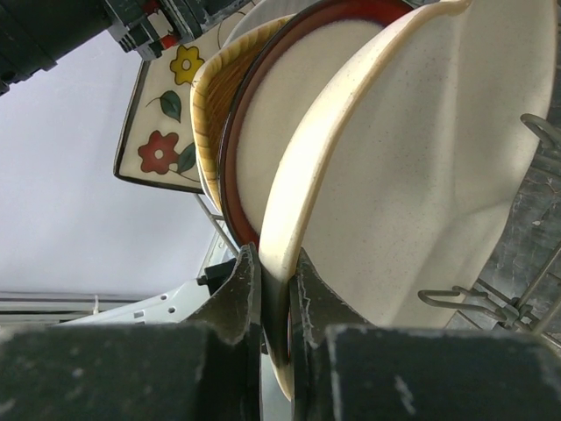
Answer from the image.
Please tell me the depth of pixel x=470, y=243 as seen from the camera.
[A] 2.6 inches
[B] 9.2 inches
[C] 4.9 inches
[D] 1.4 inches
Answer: B
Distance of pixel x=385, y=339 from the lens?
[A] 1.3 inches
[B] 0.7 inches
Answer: A
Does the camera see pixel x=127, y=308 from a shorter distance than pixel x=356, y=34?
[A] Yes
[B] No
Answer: B
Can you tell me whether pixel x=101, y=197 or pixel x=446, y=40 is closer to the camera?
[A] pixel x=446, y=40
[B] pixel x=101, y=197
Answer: A
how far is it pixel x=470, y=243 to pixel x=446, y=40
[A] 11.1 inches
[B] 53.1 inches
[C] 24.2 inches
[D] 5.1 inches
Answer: D
